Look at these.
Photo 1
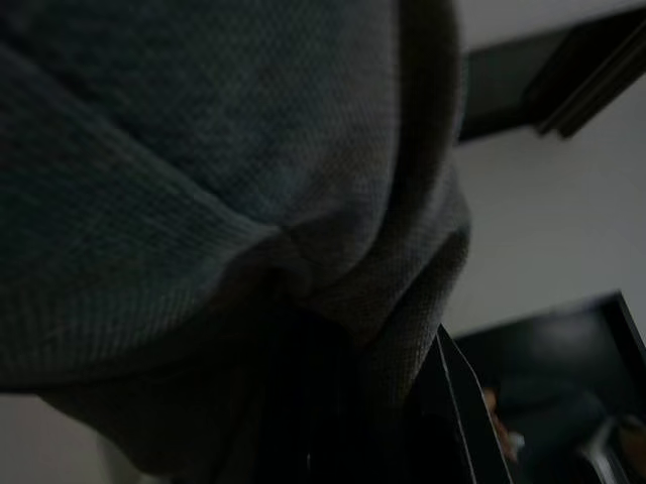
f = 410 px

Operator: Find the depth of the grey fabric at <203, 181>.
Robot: 2.1 inches
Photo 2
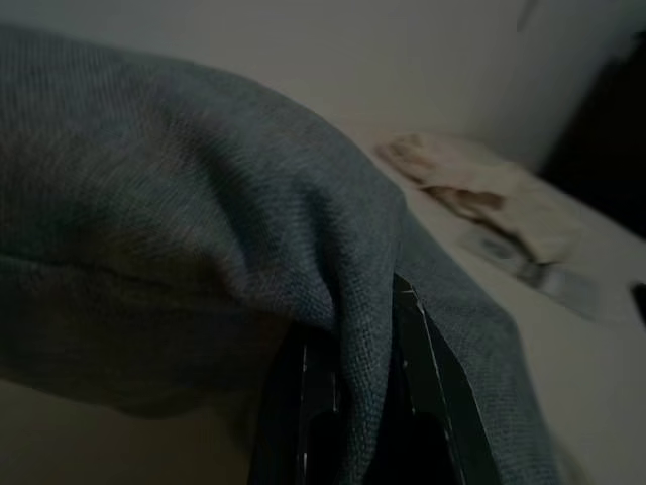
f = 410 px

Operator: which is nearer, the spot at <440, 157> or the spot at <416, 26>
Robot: The spot at <440, 157>
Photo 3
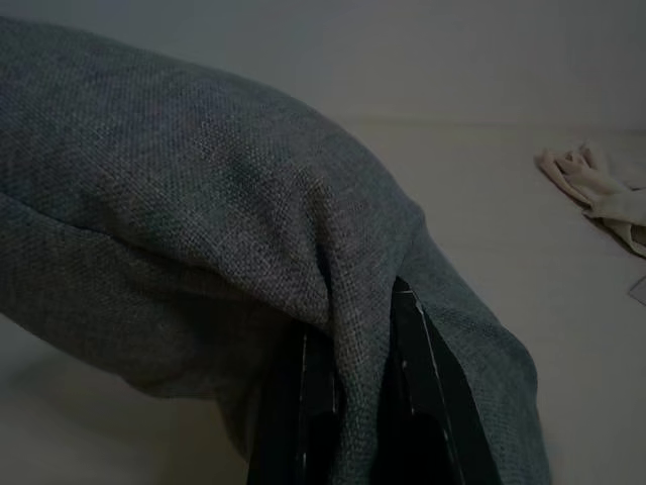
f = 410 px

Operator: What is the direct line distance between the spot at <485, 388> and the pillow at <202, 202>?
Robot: 3.2 inches
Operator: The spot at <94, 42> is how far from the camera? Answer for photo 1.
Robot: 2.0 inches
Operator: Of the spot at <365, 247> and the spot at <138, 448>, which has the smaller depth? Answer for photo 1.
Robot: The spot at <365, 247>
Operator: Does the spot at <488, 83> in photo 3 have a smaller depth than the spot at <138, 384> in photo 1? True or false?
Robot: False
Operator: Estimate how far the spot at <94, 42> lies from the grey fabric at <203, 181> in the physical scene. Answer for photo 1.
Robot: 0.8 inches
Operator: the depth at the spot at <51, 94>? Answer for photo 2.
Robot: 3.0 inches
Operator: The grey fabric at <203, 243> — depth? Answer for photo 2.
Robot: 2.8 inches
